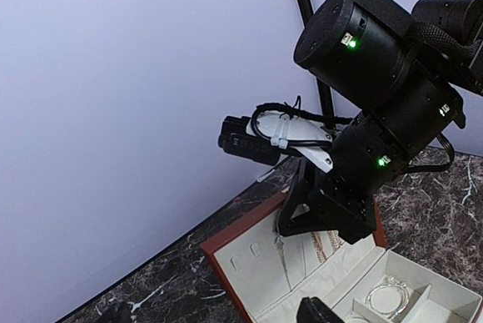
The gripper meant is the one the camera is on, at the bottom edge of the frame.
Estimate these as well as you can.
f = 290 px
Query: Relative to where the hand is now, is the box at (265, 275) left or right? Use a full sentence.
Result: Relative to the gripper, the box at (265, 275) is on the right.
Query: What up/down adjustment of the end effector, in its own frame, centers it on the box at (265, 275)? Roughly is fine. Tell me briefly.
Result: The gripper should go 6in down.
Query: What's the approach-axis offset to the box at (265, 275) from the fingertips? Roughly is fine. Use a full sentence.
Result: The box at (265, 275) lies ahead of the gripper tips, along the gripper axis, by 6in.
